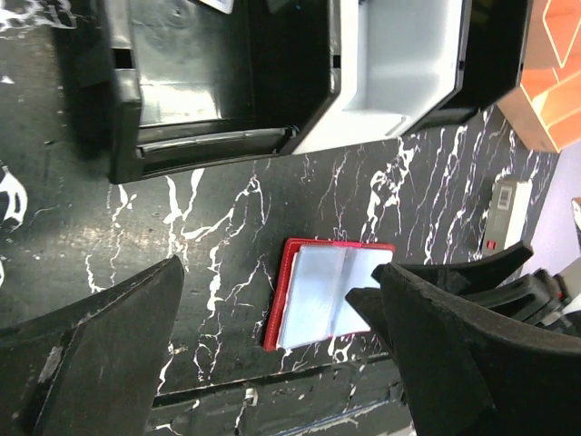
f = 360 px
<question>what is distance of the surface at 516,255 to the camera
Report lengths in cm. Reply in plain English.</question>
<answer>In camera coordinates, the surface at 516,255 has a depth of 26.3 cm.</answer>
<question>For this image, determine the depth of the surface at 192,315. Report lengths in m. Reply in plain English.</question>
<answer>The surface at 192,315 lies at roughly 0.269 m from the camera.</answer>
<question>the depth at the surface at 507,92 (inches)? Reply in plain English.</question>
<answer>Along the camera's viewing axis, the surface at 507,92 is 13.3 in out.</answer>
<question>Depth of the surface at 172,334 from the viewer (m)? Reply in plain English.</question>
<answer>The surface at 172,334 appears at a camera distance of 0.262 m.</answer>
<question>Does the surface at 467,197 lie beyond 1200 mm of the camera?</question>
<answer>No</answer>
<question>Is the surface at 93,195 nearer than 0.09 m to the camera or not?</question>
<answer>No</answer>
